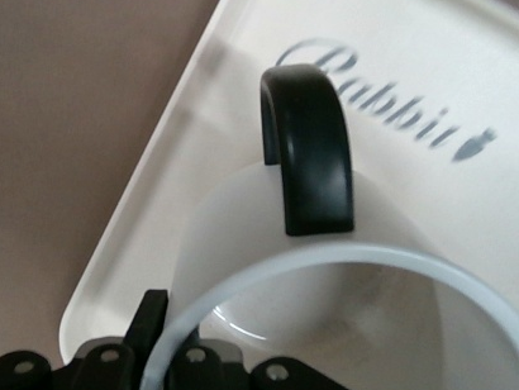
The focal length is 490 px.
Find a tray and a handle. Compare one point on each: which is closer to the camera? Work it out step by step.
Tray: at (471, 101), depth ≈ 18.1 cm
Handle: at (305, 139), depth ≈ 11.0 cm
Depths: 11.0 < 18.1
Answer: handle
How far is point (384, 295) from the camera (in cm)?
17.7
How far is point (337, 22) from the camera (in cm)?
17.9
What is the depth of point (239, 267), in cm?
10.8
